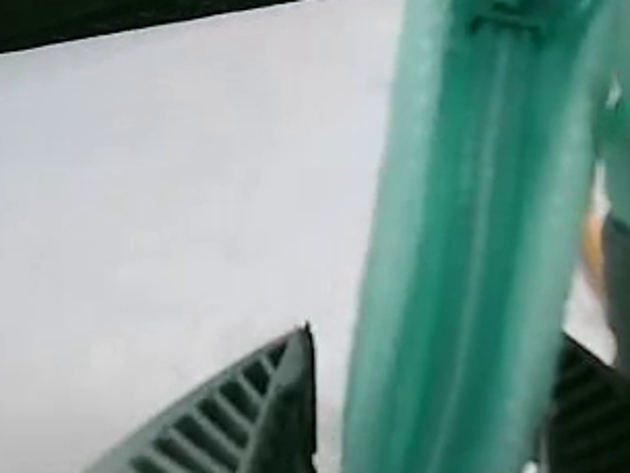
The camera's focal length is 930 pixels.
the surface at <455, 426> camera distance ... 11 cm.
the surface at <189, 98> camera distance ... 45 cm.
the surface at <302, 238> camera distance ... 38 cm.
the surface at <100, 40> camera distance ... 49 cm.
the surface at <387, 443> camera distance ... 11 cm.
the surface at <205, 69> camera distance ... 47 cm.
